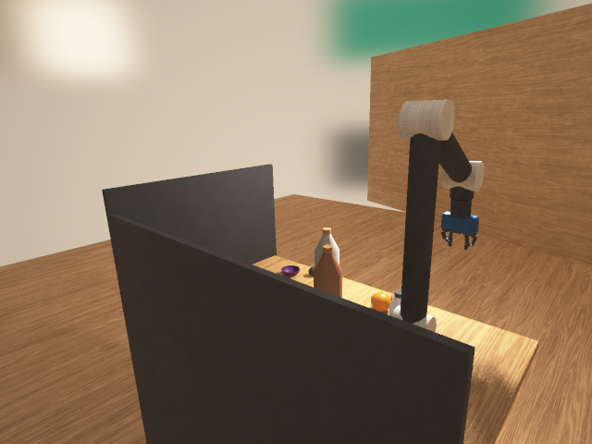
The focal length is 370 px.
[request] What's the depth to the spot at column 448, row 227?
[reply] 46.6 in.
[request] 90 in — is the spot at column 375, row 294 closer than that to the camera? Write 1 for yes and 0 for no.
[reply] 1
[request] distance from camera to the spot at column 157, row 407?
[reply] 52.9 in.
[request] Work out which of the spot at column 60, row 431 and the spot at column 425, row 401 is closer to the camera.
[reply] The spot at column 425, row 401.
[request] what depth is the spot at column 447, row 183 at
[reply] 44.4 in.
